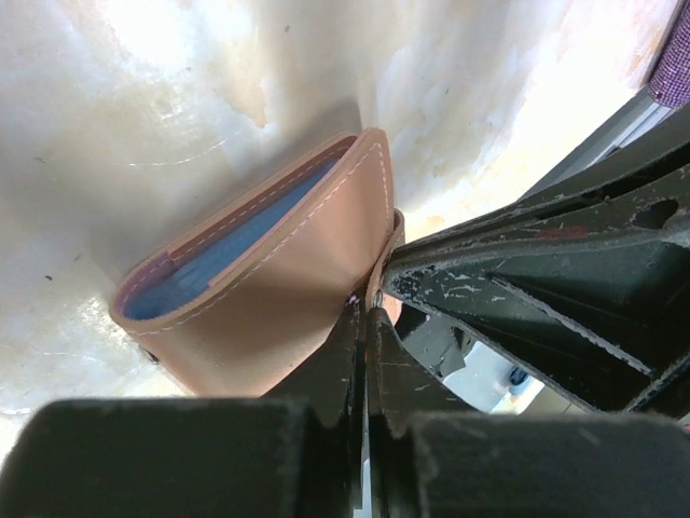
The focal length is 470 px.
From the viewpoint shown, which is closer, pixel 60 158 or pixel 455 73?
pixel 60 158

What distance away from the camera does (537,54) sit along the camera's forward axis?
0.586 feet

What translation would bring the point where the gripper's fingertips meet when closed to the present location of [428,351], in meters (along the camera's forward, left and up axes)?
(0.145, -0.047, -0.039)

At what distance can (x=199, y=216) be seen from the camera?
11.0cm

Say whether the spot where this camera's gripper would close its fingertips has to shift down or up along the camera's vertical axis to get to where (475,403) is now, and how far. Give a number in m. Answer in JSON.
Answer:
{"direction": "down", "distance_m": 0.153}

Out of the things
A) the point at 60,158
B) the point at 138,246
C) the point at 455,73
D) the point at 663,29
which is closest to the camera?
the point at 60,158

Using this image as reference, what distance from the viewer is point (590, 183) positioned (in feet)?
0.392

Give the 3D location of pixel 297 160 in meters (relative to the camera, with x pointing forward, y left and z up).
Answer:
(0.120, 0.012, 0.025)

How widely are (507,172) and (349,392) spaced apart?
17.9 centimetres

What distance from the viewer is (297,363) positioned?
14.7cm

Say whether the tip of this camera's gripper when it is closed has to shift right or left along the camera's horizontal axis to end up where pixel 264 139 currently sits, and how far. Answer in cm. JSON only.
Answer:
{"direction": "left", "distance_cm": 2.5}

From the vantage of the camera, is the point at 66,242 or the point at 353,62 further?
the point at 353,62

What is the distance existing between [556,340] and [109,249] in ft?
0.403

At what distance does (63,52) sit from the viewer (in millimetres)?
73

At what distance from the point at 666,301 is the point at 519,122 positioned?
0.369 ft

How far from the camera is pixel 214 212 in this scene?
112mm

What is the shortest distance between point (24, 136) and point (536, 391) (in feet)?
2.642

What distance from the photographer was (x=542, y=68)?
0.621 feet

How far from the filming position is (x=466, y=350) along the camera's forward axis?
0.331 metres

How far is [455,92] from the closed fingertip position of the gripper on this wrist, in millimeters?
81

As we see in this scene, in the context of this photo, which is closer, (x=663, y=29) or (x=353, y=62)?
(x=353, y=62)

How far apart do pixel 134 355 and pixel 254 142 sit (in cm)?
6.2

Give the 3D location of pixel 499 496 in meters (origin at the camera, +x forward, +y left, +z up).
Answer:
(0.029, -0.010, -0.015)

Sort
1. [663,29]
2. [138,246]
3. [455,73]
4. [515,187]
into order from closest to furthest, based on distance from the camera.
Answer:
[138,246] < [455,73] < [515,187] < [663,29]

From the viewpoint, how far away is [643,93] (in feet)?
1.049

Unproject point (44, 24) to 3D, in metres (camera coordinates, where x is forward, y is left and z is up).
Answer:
(0.069, 0.044, 0.034)

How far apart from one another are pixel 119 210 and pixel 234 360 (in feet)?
0.168
